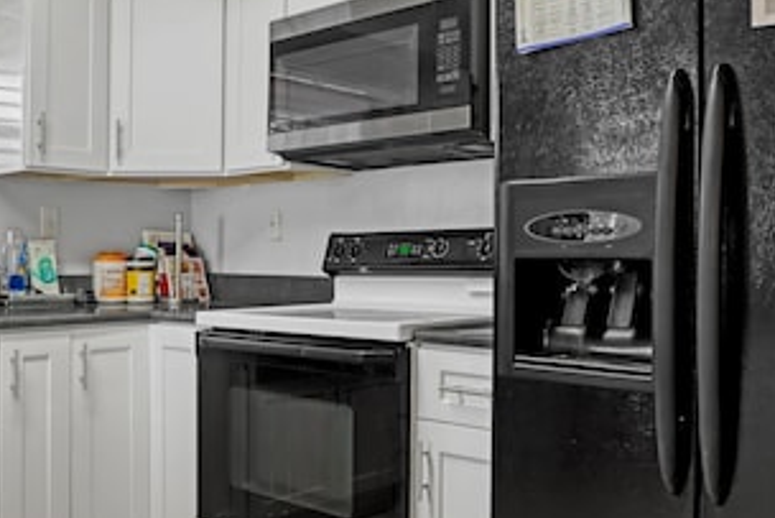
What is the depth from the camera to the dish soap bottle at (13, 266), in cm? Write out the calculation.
Opposite edges: (13, 228), (16, 297)
Physical span parallel to the image plane ≈ 25.0 cm
Span in pixels = sqrt((16 - 13)^2 + (297 - 228)^2) = 69 px
Focal length ≈ 910 px
Distance from the camera = focal length * physical span / span in pixels = 910 * 25.0 / 69 = 329.7 cm
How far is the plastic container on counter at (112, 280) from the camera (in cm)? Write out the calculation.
Opposite edges: (109, 251), (109, 303)
Physical span parallel to the image plane ≈ 19.7 cm
Span in pixels = 303 - 251 = 52 px
Distance from the camera = focal length * physical span / span in pixels = 910 * 19.7 / 52 = 344.8 cm
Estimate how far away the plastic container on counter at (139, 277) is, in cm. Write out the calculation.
Opposite edges: (142, 243), (139, 303)
Physical span parallel to the image plane ≈ 22.4 cm
Span in pixels = sqrt((142 - 139)^2 + (303 - 243)^2) = 60 px
Distance from the camera = focal length * physical span / span in pixels = 910 * 22.4 / 60 = 339.7 cm
